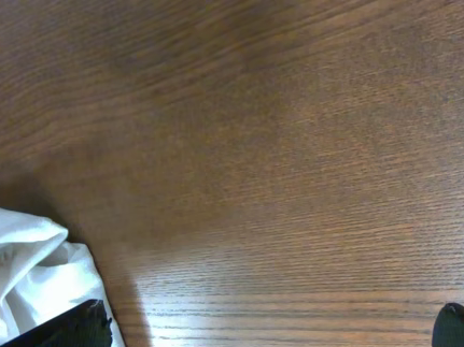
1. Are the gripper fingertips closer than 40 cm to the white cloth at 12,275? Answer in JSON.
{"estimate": true}
